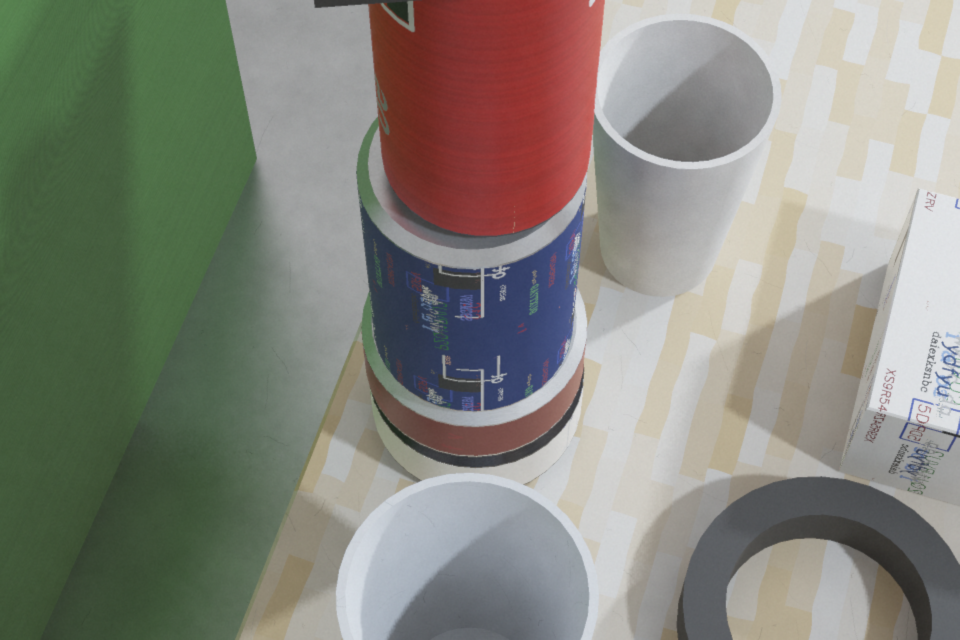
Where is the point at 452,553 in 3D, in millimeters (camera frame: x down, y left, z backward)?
(82, 10, -613)

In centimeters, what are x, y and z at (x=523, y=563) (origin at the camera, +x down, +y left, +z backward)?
(8.5, -1.5, -60.8)

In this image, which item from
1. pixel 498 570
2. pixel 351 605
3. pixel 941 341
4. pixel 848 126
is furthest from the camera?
pixel 848 126

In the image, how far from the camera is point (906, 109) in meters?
0.785

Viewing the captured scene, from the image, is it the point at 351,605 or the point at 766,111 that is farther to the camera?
the point at 766,111

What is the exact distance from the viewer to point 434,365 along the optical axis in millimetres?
602

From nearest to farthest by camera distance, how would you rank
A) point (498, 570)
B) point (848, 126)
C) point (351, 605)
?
point (351, 605) < point (498, 570) < point (848, 126)

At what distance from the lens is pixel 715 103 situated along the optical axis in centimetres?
69.8

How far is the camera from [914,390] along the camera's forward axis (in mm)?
651

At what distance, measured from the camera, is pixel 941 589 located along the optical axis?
25.54 inches

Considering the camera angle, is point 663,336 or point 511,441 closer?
point 511,441

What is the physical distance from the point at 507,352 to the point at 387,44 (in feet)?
0.493

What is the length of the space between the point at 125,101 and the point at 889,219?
0.710 metres

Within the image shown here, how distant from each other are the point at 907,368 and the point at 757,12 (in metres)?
0.227

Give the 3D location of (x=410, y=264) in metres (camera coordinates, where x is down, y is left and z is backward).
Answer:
(-0.017, 0.022, -0.549)

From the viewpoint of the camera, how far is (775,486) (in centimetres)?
66.9

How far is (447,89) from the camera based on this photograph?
0.473 meters

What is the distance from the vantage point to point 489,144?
0.492 metres

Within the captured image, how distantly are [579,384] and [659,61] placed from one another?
0.432 ft

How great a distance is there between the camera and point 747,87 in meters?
0.676

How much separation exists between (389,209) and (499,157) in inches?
2.34

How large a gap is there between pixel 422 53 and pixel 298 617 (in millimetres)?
282
